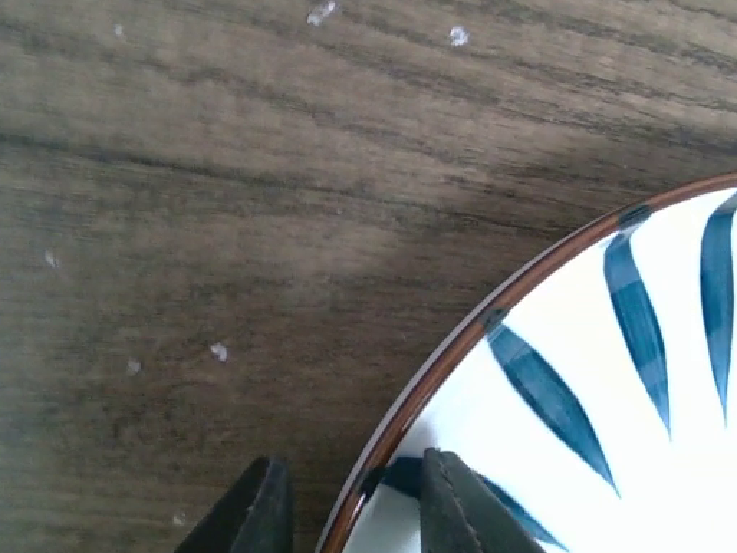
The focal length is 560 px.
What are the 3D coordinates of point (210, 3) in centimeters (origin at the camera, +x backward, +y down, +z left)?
(-9.5, -4.6, 2.7)

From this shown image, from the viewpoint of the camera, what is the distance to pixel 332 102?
101 mm

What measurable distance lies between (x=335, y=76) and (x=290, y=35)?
1.0cm

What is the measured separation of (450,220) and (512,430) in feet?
0.132

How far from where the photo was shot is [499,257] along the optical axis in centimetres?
11.1

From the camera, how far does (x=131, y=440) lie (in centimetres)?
9.2

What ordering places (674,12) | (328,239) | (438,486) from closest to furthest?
(438,486), (328,239), (674,12)

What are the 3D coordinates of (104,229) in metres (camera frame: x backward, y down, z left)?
(-0.091, -0.008, 0.043)

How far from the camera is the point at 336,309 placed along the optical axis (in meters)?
0.102

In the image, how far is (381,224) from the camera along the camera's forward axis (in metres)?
0.104

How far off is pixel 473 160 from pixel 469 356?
0.124ft

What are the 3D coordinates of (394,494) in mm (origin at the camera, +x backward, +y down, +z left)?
(-96, 37, -4)

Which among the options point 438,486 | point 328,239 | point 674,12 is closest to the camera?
point 438,486

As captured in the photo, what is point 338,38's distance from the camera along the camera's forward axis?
0.331 ft

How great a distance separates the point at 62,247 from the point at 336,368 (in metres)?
0.050

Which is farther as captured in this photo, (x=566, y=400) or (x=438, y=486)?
(x=566, y=400)

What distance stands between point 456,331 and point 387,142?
0.037 metres

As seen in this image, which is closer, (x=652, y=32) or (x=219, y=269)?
(x=219, y=269)

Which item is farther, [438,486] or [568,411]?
[568,411]

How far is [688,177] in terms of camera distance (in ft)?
0.404

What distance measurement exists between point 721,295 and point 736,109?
0.044 meters

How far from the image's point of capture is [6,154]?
0.086 m

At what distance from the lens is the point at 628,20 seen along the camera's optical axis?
0.118 m
